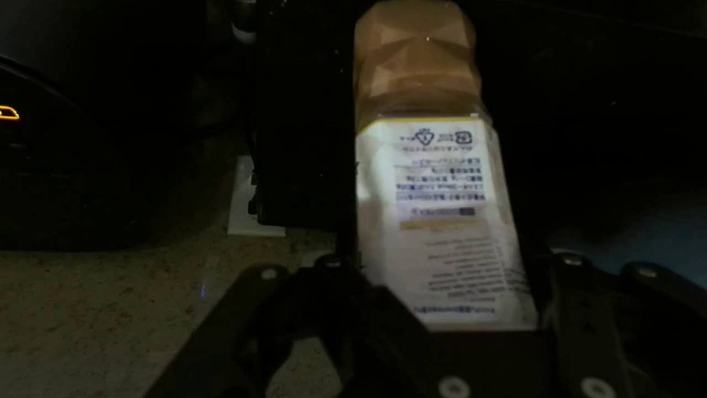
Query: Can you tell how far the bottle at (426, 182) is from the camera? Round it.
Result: Approx. 15 centimeters
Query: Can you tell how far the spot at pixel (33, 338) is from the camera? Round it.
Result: Approx. 40 centimeters
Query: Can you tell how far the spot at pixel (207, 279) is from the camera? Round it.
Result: Approx. 46 centimeters
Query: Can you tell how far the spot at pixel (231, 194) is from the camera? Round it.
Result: Approx. 51 centimeters
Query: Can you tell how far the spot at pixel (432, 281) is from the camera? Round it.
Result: Approx. 13 centimeters
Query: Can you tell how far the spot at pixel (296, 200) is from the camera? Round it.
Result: Approx. 38 centimeters
